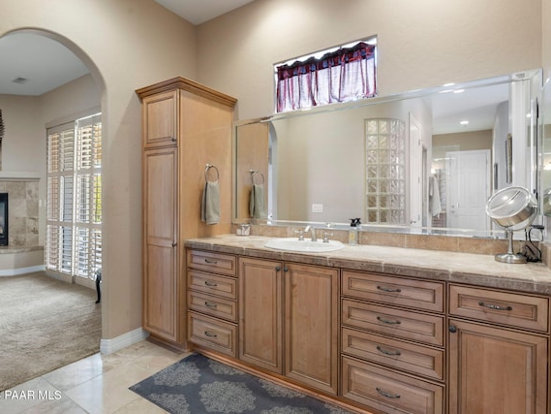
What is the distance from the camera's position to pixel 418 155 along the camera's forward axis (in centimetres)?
216

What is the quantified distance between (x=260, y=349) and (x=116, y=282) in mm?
1354

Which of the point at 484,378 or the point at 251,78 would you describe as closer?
the point at 484,378

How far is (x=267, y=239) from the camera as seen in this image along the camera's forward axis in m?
2.67

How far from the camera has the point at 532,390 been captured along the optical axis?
1.38 m

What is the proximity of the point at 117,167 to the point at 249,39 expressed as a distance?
168 cm

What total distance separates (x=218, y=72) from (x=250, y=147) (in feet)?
2.99

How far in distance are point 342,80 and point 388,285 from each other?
165cm

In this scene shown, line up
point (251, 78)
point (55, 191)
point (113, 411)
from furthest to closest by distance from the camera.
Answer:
point (55, 191) → point (251, 78) → point (113, 411)

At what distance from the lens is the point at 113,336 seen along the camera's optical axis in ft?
8.56

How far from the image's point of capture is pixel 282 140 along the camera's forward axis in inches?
109

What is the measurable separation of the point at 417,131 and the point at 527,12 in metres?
0.85

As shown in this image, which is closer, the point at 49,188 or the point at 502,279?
the point at 502,279

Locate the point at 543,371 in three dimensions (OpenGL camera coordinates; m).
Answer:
(1.14, -0.70, -1.35)

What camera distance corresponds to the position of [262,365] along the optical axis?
2162 millimetres

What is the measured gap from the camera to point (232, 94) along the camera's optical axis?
3.09 m

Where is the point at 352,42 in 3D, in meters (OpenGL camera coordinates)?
(0.59, 1.27, -2.44)

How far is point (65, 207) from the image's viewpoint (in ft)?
15.6

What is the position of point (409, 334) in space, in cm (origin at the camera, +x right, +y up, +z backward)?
(70, -66, -165)

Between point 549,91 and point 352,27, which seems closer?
point 549,91

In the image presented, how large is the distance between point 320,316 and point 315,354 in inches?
9.6

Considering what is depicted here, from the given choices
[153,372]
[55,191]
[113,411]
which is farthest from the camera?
[55,191]

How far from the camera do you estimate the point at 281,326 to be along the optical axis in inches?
82.1
